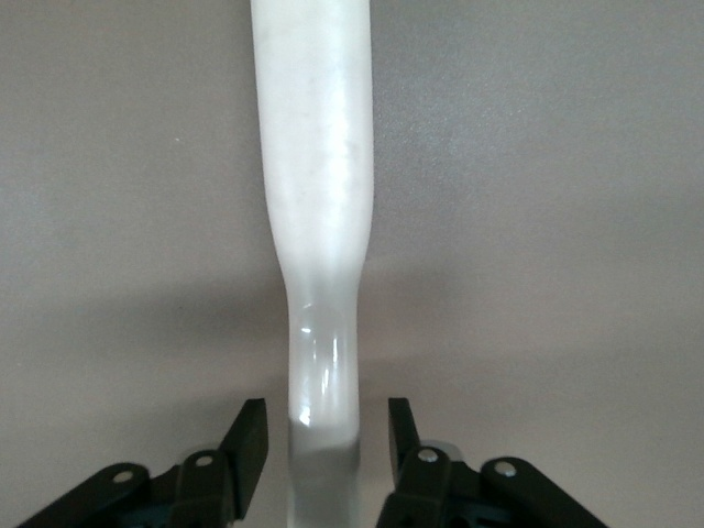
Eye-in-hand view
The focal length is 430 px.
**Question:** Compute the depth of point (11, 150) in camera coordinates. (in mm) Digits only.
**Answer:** 190

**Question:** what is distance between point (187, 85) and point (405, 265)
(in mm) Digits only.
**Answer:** 125

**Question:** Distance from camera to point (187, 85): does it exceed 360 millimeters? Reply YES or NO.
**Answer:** NO

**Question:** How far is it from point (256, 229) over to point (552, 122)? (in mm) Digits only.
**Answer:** 139

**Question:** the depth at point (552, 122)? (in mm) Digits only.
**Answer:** 184

